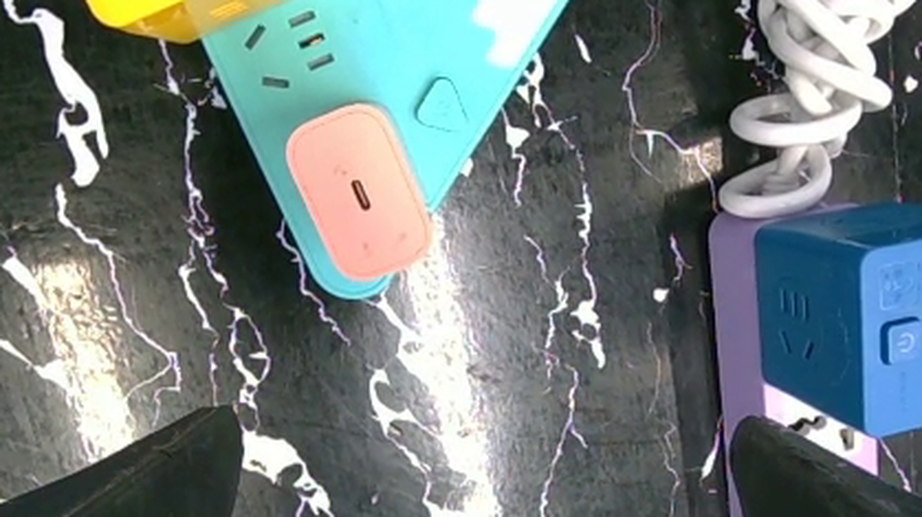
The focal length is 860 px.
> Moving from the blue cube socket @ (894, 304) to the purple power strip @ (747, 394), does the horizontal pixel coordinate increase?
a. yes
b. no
b. no
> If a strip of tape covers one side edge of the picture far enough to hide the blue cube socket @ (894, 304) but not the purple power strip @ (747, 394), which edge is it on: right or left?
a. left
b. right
b. right
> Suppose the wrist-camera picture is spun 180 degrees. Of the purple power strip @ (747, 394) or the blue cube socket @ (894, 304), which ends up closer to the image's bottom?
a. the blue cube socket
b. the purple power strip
a. the blue cube socket
